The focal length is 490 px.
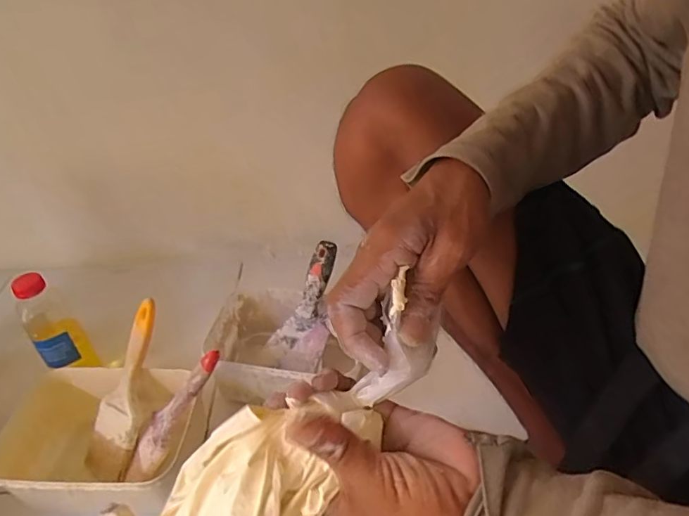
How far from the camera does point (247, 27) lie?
49.6 cm

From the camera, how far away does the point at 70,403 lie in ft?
1.997

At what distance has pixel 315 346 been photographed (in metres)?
0.637

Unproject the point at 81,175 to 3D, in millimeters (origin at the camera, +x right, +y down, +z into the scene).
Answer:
(-401, -126, 741)

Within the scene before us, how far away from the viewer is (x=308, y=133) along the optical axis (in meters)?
0.773

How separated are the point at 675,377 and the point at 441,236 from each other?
17.7 centimetres

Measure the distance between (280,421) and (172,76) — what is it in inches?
17.24

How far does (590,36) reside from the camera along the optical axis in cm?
36.1

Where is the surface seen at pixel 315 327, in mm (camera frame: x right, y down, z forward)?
(-38, 92, 636)

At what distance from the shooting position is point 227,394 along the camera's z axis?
0.628 meters

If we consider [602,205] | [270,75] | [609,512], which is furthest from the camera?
[602,205]

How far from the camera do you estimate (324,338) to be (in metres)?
0.637

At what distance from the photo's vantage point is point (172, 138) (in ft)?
2.234

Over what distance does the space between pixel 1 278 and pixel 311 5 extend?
0.764 metres

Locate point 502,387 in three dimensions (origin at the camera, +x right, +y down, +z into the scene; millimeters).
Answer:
(149, 123, 462)

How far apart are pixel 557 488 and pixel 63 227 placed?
84.9 cm

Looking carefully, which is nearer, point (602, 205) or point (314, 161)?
point (602, 205)

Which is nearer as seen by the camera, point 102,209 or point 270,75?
point 270,75

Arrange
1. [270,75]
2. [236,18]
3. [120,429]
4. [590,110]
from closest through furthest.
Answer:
1. [590,110]
2. [236,18]
3. [120,429]
4. [270,75]

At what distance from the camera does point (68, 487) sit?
468 mm

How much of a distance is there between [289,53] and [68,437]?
1.743 feet

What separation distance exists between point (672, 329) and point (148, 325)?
0.498 meters

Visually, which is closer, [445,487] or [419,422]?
[445,487]
